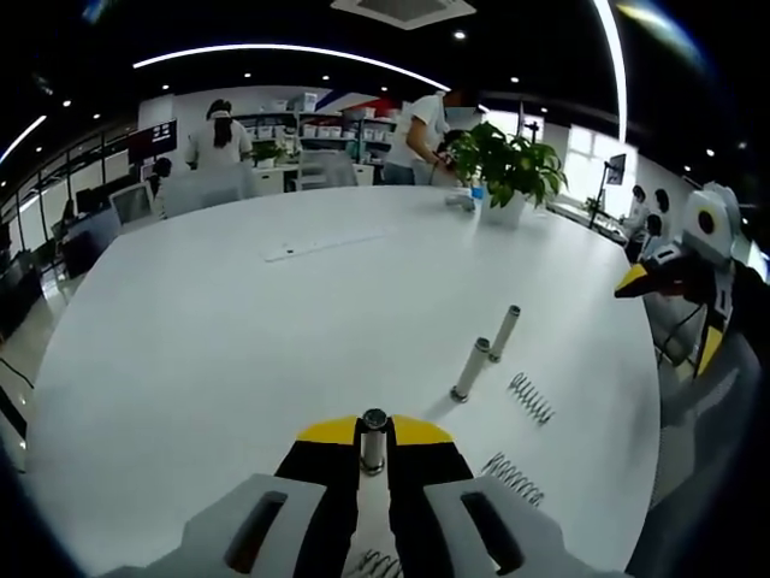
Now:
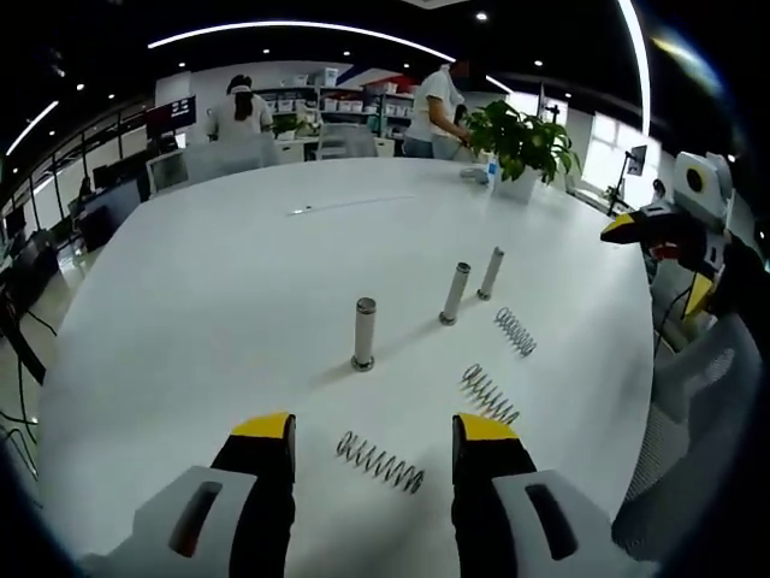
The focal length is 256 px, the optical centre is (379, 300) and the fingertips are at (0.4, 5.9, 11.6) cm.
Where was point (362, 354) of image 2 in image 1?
[372, 458]
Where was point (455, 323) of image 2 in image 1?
[468, 399]
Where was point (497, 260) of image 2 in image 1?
[512, 319]
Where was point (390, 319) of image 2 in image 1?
[395, 394]
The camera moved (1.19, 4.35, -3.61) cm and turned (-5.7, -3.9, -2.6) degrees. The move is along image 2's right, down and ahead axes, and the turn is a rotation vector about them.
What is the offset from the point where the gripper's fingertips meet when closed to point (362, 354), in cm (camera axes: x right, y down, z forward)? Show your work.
Same point in image 1: (372, 458)
Lens distortion: too large to triangulate
Depth by eye ≈ 17.2 cm
Right of the camera = (x - centre x) · depth / focal length = (362 - 379) · 17.2 / 256 = -1.1 cm
Down from the camera = (y - centre y) · depth / focal length = (354 - 300) · 17.2 / 256 = 3.6 cm
From the fingertips = (right, down, depth) - fingertips = (-1.1, 3.6, 17.2) - (0.4, 5.9, 11.6) = (-1.5, -2.3, 5.6) cm
If I closed now, would that point be between the fingertips? no
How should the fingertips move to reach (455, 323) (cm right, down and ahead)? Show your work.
Same point in image 1: (468, 399)
Lens distortion: too large to triangulate
Depth by eye ≈ 22.7 cm
Right of the camera ≈ 7.0 cm
Down from the camera ≈ 2.1 cm
From the fingertips = (right, down, depth) - fingertips = (7.0, 2.1, 22.7) - (0.4, 5.9, 11.6) = (6.6, -3.8, 11.1) cm
If I closed now, would that point be between the fingertips? no
